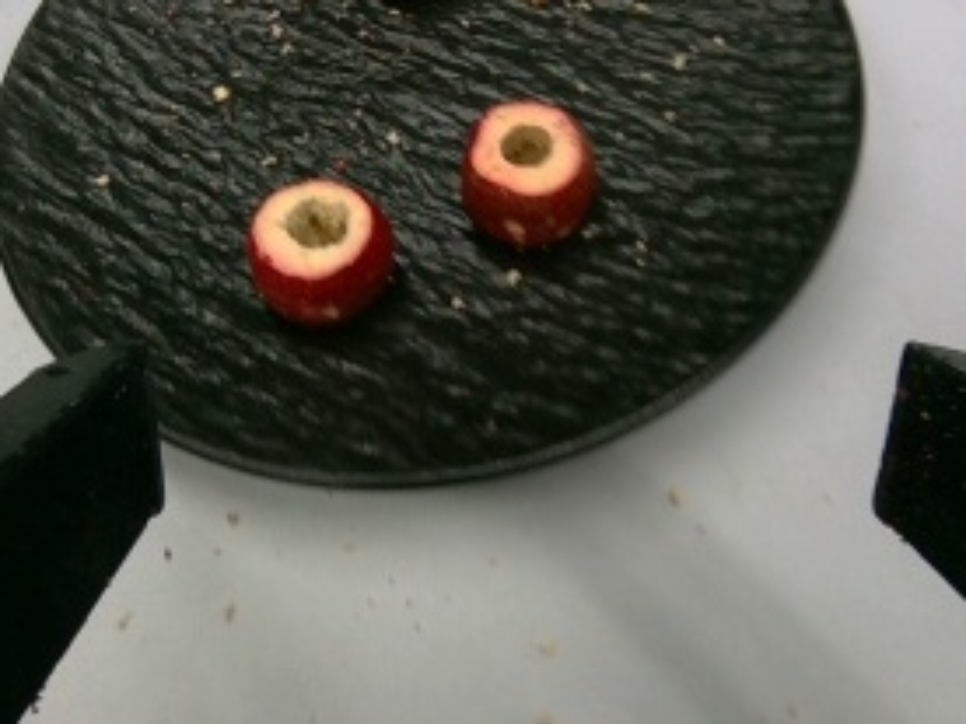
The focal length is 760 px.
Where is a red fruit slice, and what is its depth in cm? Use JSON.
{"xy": [320, 243], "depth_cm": 16.0}
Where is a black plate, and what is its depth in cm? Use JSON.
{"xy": [516, 351], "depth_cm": 15.6}
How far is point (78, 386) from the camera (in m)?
0.073
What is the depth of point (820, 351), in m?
0.166
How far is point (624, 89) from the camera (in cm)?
18.8
